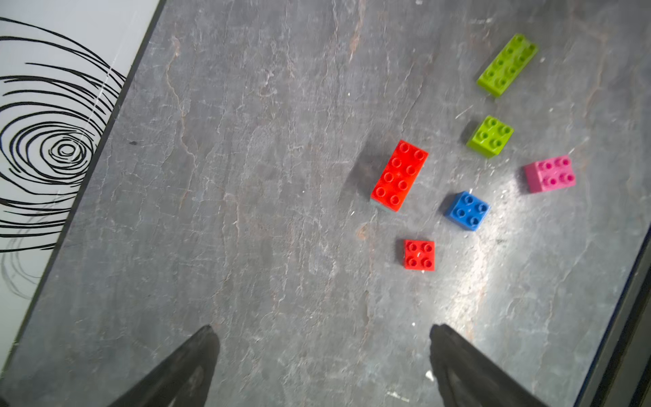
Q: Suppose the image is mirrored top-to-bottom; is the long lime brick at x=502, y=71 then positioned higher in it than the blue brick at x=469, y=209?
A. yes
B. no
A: B
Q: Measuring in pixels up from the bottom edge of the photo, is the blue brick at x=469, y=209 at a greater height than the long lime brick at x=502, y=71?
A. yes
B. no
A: B
